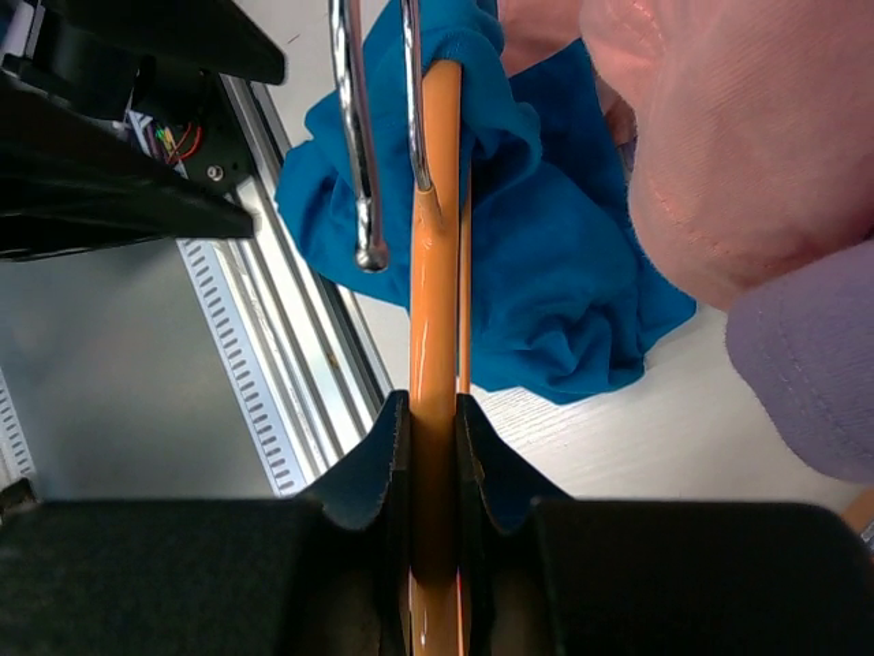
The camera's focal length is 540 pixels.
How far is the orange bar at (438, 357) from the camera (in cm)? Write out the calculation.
Actual size ≈ 1.1 cm
Endpoints: (411, 357), (456, 358)
Size in pixels = √((456 - 411)² + (358 - 357)²) = 45 px
Distance = focal length × actual size / size in pixels = 540 × 1.1 / 45 = 13.2 cm
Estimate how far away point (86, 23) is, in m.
0.184
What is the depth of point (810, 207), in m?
0.082
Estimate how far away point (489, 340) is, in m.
0.335
